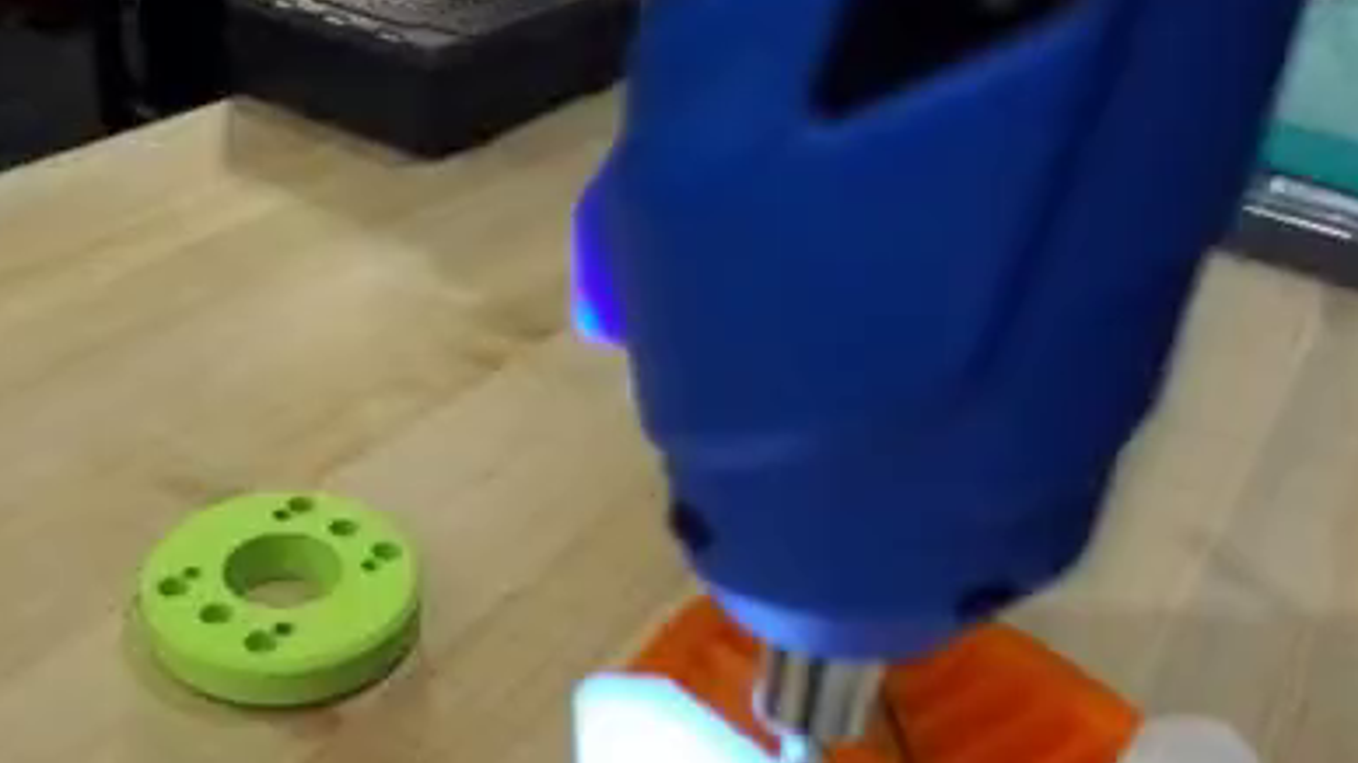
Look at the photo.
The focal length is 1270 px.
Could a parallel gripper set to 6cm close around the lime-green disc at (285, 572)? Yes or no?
no
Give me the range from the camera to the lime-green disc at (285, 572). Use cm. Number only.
42.9
